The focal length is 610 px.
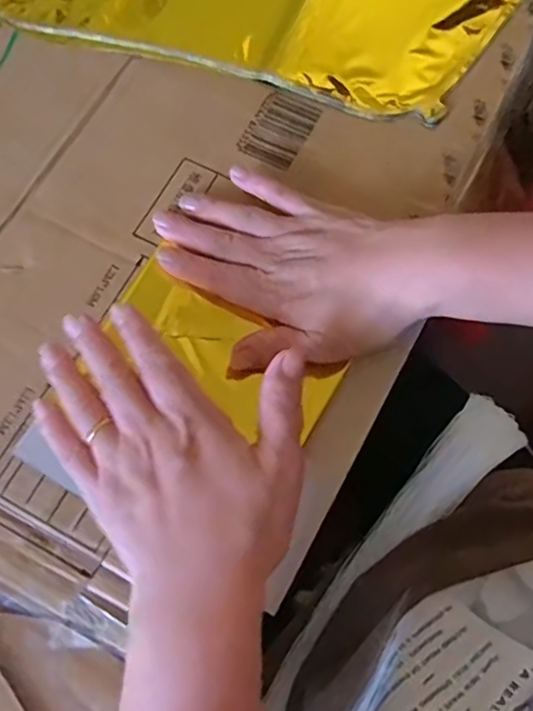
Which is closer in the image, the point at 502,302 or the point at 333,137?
the point at 502,302

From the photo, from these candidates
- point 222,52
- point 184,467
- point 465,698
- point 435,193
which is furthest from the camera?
point 222,52

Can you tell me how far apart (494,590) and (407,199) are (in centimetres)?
24.3

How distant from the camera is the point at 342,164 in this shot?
0.397 metres

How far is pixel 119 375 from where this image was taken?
30.3 centimetres

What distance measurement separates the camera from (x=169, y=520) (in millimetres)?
256

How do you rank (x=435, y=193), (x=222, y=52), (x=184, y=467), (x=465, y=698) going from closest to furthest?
(x=184, y=467), (x=465, y=698), (x=435, y=193), (x=222, y=52)

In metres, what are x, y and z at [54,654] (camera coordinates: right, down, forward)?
(-0.106, 0.149, 0.314)

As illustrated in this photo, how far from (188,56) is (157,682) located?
38.5 centimetres

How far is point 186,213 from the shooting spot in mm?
377

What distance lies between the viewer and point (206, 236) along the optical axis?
14.40 inches

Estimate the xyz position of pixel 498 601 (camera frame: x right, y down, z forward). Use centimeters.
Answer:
(13.0, 13.6, 33.8)

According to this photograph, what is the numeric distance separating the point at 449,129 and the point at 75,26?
0.917 feet

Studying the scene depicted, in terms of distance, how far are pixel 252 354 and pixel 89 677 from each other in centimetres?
18.2

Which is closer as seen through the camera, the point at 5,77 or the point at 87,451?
the point at 87,451

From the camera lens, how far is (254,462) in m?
0.270

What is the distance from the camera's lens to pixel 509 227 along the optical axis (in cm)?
30.1

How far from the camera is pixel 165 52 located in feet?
1.395

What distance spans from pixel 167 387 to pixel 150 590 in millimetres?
89

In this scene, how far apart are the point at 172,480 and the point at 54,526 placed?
10.5 cm

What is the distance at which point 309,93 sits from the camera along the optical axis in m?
0.410

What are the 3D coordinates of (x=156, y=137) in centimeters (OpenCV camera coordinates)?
(-7.4, -14.7, 40.4)

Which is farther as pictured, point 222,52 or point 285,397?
point 222,52
